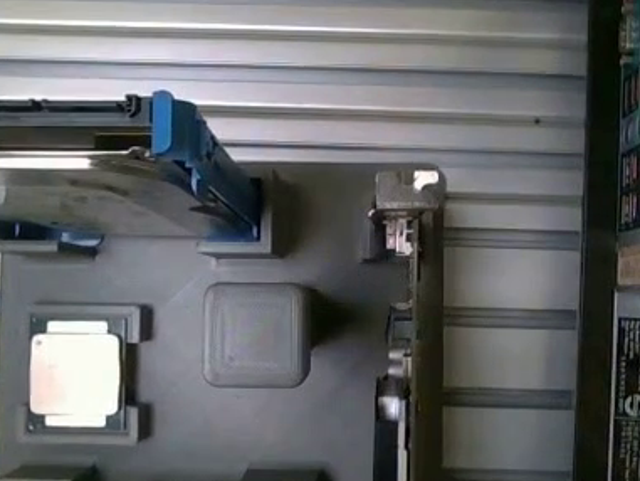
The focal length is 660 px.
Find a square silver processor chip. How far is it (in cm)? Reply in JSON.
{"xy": [76, 367], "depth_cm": 30.0}
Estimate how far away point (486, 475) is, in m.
0.318
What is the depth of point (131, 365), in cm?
31.4
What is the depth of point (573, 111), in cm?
32.4
